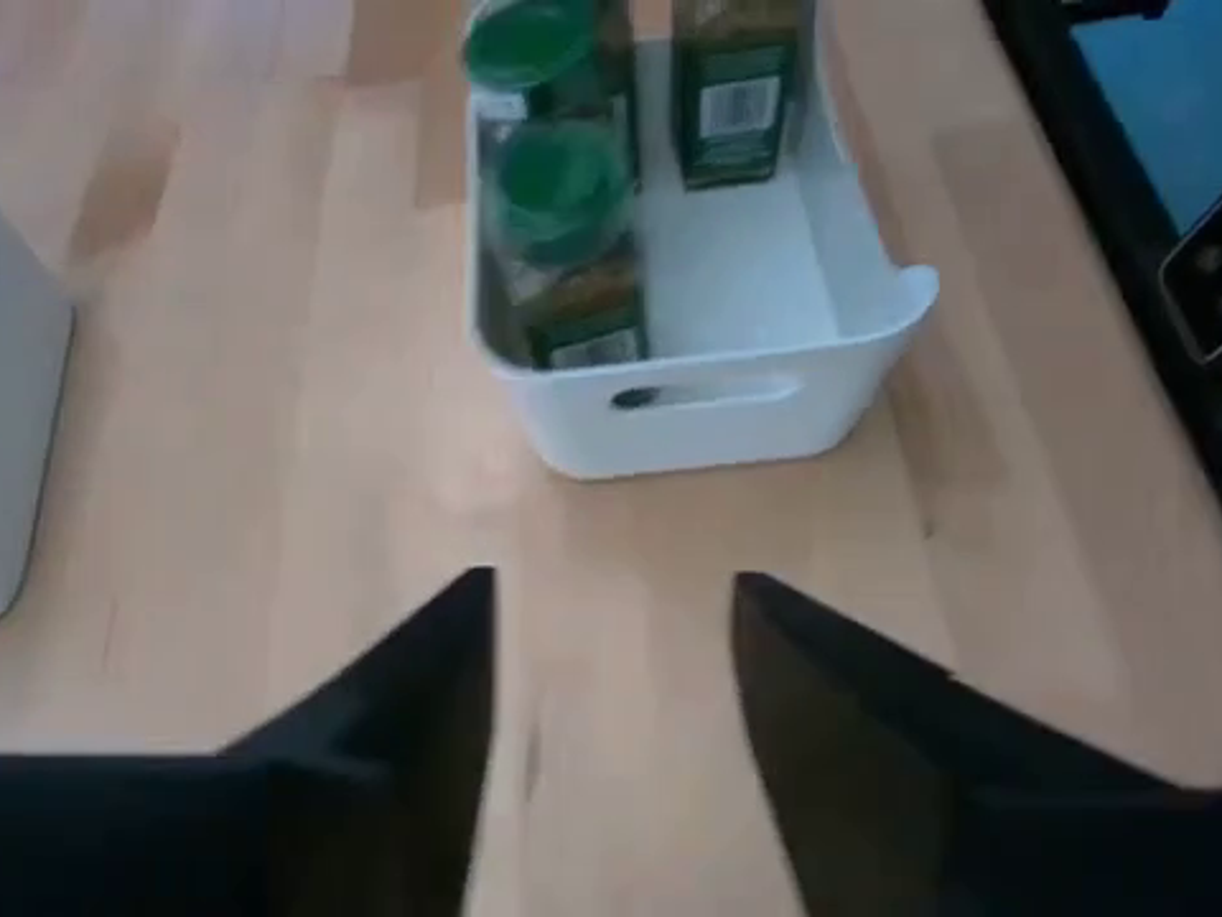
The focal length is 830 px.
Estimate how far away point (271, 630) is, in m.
0.307
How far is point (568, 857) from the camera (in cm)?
25.4
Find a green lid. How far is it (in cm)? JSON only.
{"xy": [530, 39], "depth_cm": 26.4}
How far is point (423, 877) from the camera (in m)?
0.068
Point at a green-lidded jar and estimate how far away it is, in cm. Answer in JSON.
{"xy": [558, 182], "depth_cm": 23.0}
